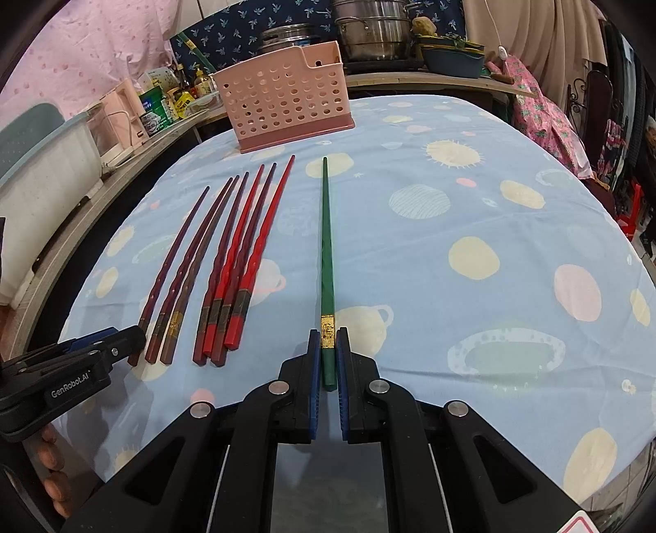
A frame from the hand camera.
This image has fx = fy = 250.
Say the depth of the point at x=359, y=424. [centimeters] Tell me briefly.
Close to 6.2 centimeters.

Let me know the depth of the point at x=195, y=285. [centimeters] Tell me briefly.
Roughly 18.0 centimeters from the viewpoint.

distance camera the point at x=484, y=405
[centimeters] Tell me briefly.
About 9.0 centimeters.

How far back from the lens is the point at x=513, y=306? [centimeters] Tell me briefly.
11.7 centimeters, roughly.

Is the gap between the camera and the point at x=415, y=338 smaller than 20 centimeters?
yes

